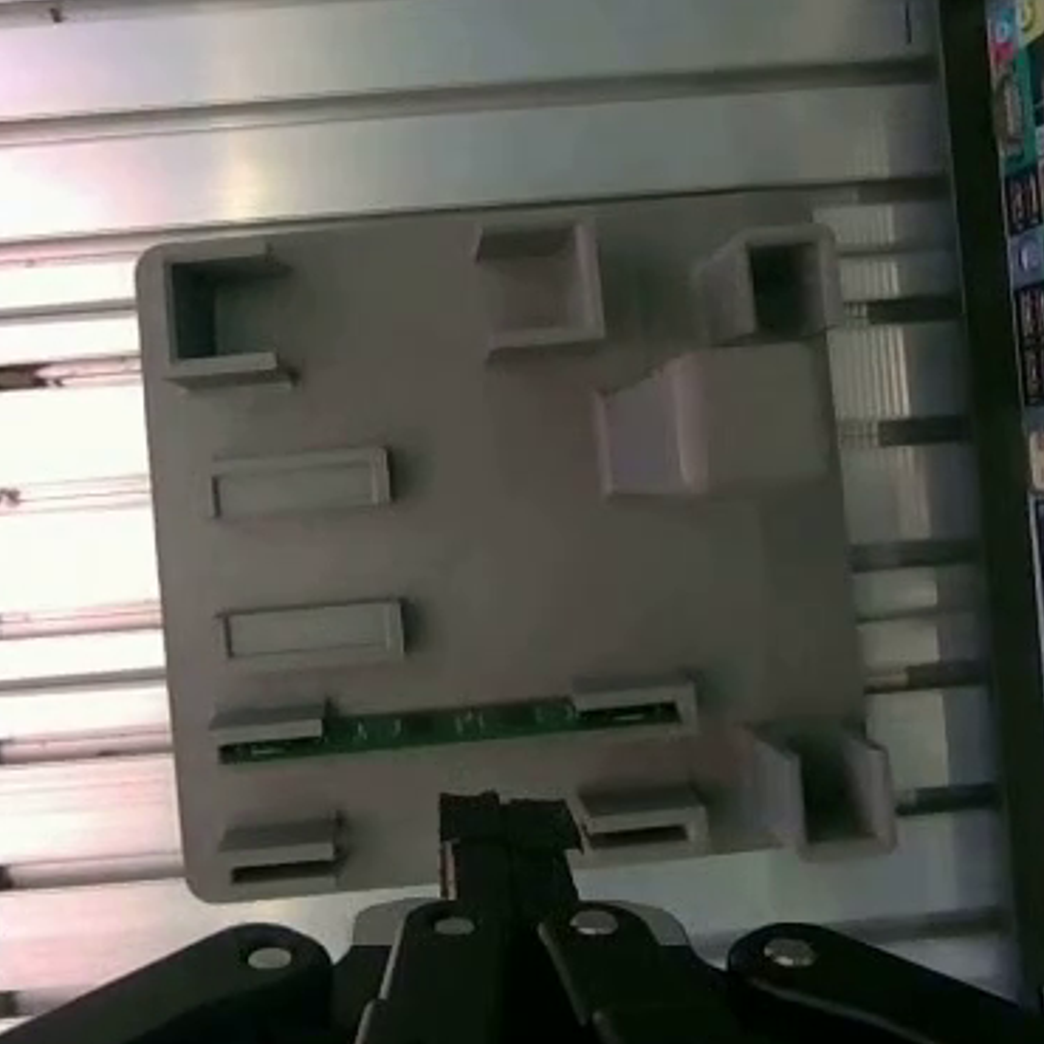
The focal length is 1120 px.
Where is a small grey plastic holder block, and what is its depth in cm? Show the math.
Position in the image: (766, 283)
Endpoints: (699, 291), (836, 276)
Apparent span = sqrt((836 - 699)**2 + (291 - 276)**2) = 138 px
True span ~ 4.2 cm
Depth = focal length * true span / apparent span = 1120 * 4.2 / 138 = 34.1 cm
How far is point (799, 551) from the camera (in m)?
0.354
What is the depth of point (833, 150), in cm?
36.4
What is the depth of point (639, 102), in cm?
36.4
